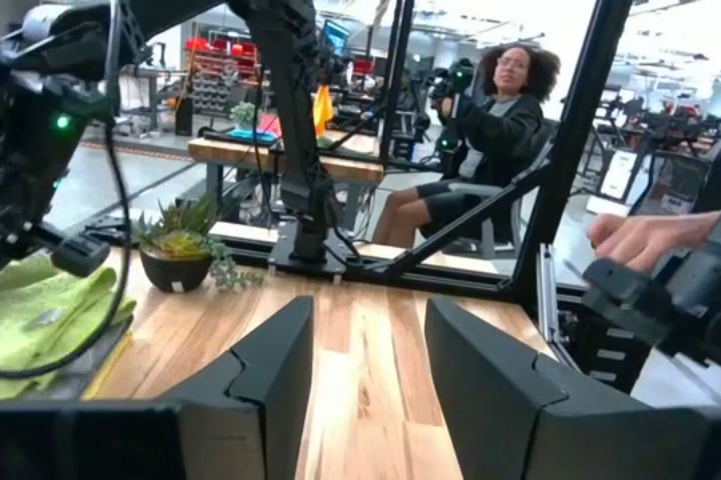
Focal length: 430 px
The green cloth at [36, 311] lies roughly 432 mm from the fingertips.
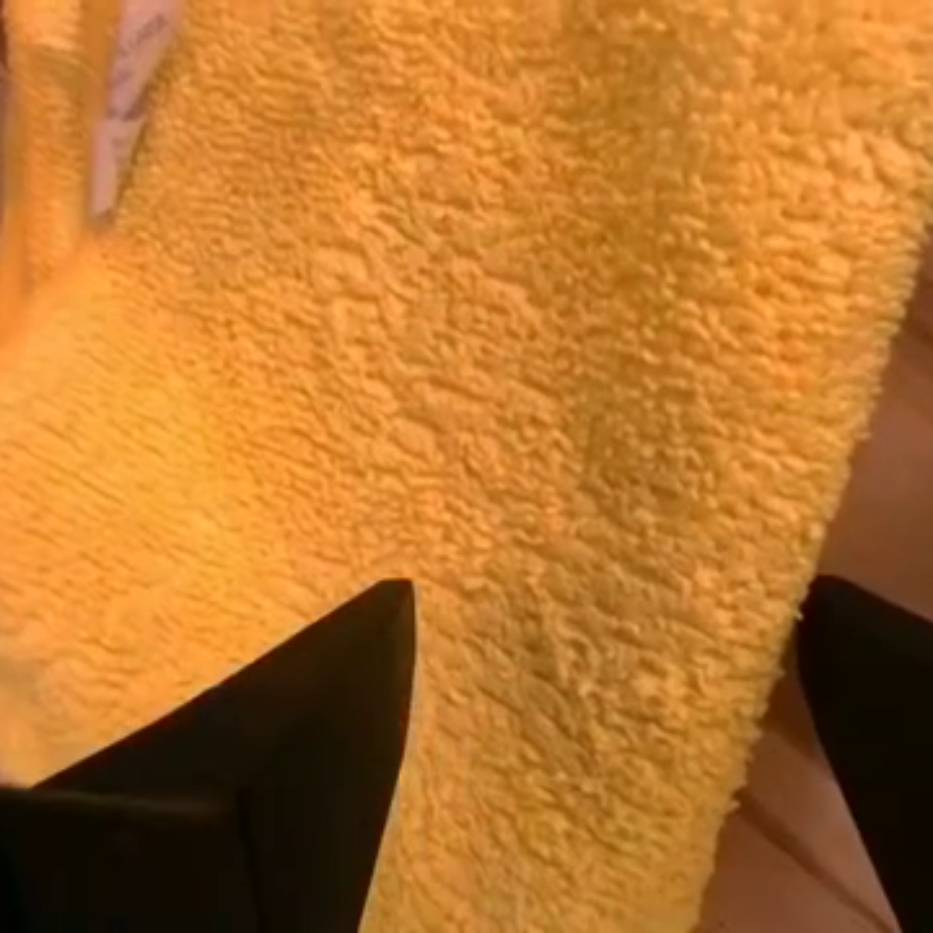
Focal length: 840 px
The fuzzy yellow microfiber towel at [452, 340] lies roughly 43 mm from the fingertips.
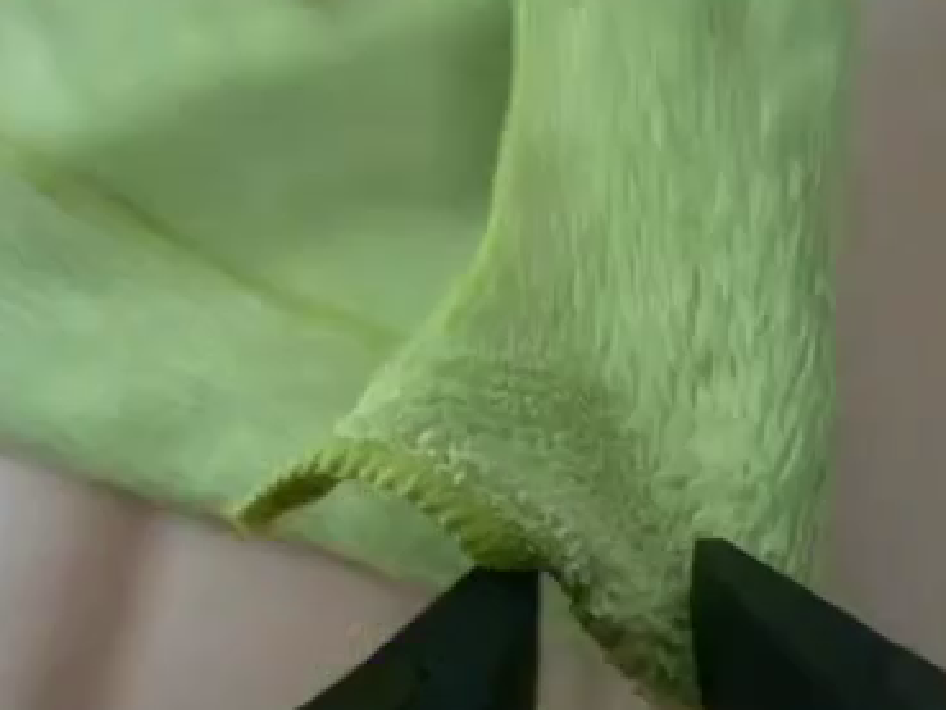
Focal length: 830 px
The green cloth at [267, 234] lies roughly 105 mm from the fingertips.
